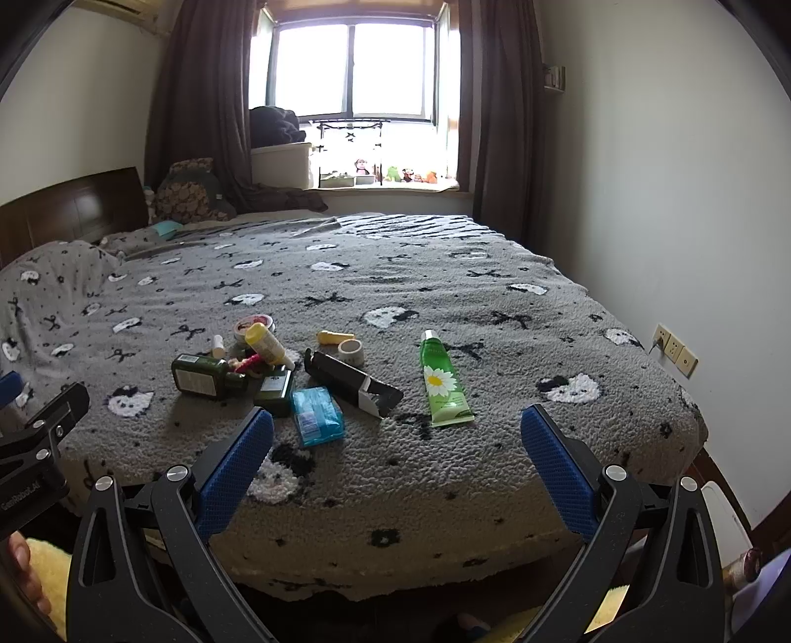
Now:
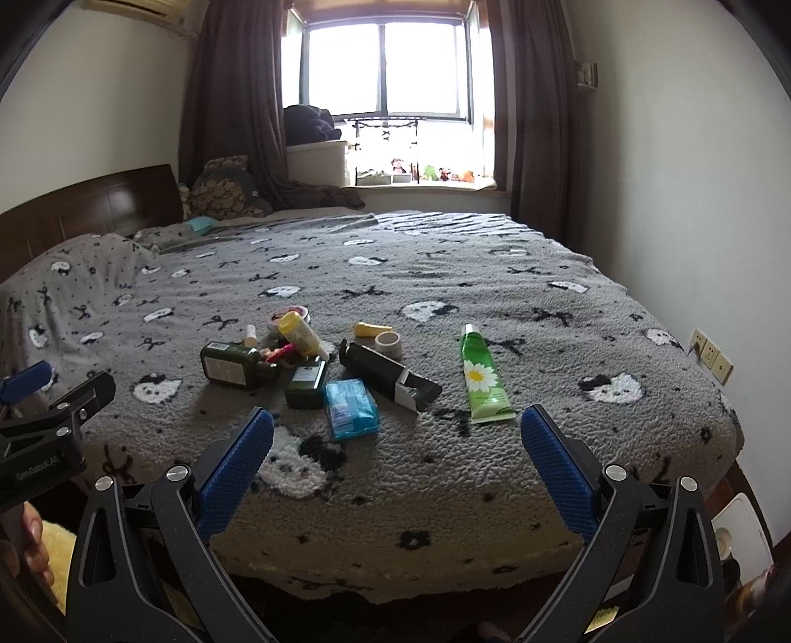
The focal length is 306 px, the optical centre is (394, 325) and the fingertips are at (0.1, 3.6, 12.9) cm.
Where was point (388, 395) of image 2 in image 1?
[352, 402]
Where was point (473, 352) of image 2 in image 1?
[432, 357]
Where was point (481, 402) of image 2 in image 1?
[441, 406]
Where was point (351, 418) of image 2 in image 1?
[318, 425]
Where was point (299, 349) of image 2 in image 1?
[265, 359]
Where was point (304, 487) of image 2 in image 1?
[278, 493]
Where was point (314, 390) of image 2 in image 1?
[282, 398]
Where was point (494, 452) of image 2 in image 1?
[454, 453]
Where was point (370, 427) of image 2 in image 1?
[336, 433]
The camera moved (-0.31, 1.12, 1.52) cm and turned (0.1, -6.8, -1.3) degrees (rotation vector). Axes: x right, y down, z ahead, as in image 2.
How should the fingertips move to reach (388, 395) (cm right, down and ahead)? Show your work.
In image 1: (352, 402)
Lens distortion: small
With the camera's turn undone = (352, 402) rotated by (-0.1, 6.8, 1.3) degrees = (387, 401)
Disparity in y = 401 - 395 = 6 px, too small to triangulate
Estimated depth ≈ 32.2 cm
Right of the camera = (x - centre x) × depth / focal length = (388 - 394) × 32.2 / 306 = -0.6 cm
Down from the camera = (y - centre y) × depth / focal length = (395 - 325) × 32.2 / 306 = 7.4 cm
From the fingertips = (right, down, depth) - fingertips = (-0.6, 7.4, 32.2) - (0.1, 3.6, 12.9) = (-0.7, 3.8, 19.3) cm
Would the fingertips close on that exact spot? no
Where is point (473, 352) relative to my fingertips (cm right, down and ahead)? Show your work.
In image 1: (432, 357)
Lens distortion: small
With the camera's turn undone = (432, 357) rotated by (-0.1, 6.8, 1.3) degrees = (469, 360)
Disparity in y = 360 - 352 = 8 px, too small to triangulate
Estimated depth ≈ 37.3 cm
Right of the camera ≈ 9.8 cm
Down from the camera ≈ 3.4 cm
From the fingertips = (right, down, depth) - fingertips = (9.8, 3.4, 37.3) - (0.1, 3.6, 12.9) = (9.7, -0.2, 24.4) cm
Would the fingertips close on that exact spot? no
